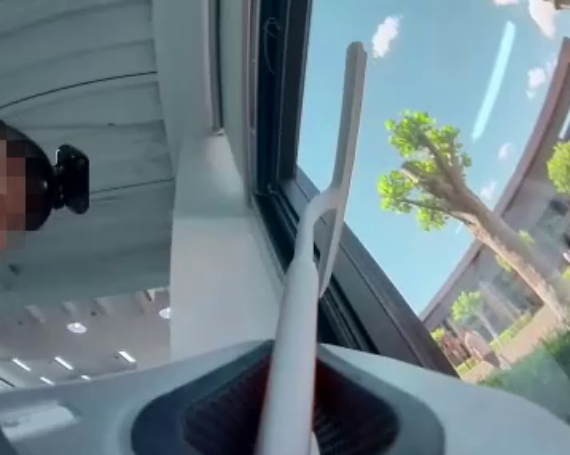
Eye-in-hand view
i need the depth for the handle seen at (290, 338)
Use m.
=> ~0.096m
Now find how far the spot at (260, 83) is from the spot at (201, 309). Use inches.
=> ~18.3in
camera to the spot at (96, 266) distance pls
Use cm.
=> ~173.7cm
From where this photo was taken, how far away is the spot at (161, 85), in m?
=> ~1.074m
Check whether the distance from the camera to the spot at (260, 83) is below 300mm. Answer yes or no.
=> No
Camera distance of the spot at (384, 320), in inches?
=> ~13.4in
